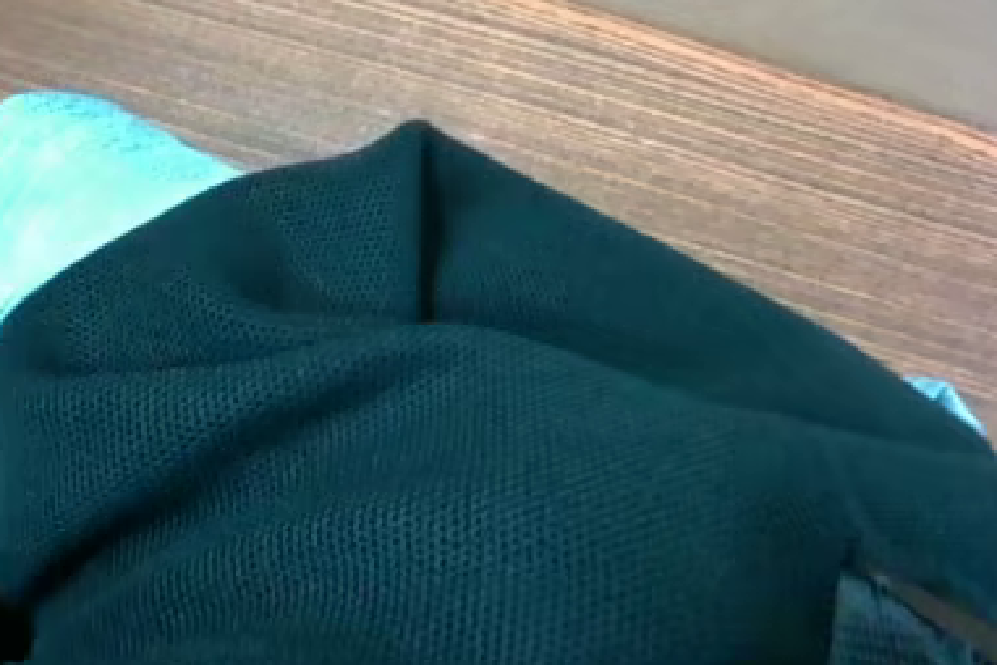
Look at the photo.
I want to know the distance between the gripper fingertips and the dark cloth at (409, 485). Looks like 1.6 cm.
